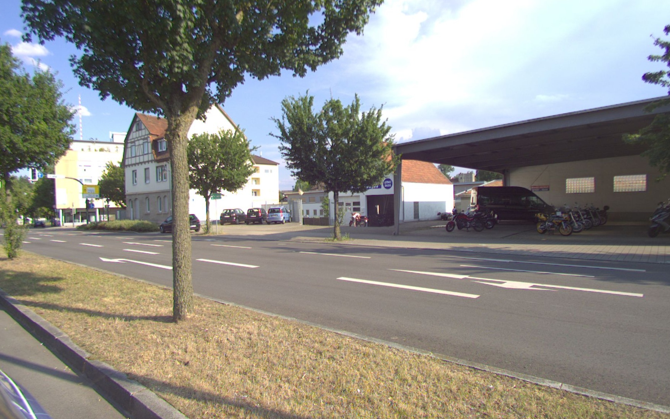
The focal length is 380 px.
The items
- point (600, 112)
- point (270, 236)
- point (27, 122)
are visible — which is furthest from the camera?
point (270, 236)

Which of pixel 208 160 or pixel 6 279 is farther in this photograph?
pixel 208 160

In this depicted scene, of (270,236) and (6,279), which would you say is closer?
(6,279)

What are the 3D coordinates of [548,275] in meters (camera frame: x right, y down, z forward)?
(4.73, 1.43, 8.59)

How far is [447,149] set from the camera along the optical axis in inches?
900

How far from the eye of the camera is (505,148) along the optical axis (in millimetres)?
21086

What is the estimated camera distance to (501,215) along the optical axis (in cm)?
2731

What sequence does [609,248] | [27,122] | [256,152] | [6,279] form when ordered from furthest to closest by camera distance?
[256,152]
[609,248]
[27,122]
[6,279]

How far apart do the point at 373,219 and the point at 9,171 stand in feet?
98.9

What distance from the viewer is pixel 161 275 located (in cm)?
912

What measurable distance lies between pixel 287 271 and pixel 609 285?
6.81m

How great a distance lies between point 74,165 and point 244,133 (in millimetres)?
54647

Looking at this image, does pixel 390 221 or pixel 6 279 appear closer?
pixel 6 279

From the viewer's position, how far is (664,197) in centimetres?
2862

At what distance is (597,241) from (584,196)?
1987 centimetres

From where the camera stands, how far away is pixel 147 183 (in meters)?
39.1

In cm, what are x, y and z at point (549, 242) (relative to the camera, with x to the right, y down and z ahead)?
(867, 129, 1564)

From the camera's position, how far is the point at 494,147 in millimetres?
21410

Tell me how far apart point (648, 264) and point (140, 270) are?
44.4ft

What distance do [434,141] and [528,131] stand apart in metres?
4.33

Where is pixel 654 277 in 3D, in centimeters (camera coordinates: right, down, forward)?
(678, 141, 830)

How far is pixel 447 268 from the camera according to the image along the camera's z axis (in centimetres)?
976

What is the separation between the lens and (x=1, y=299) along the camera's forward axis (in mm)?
6114
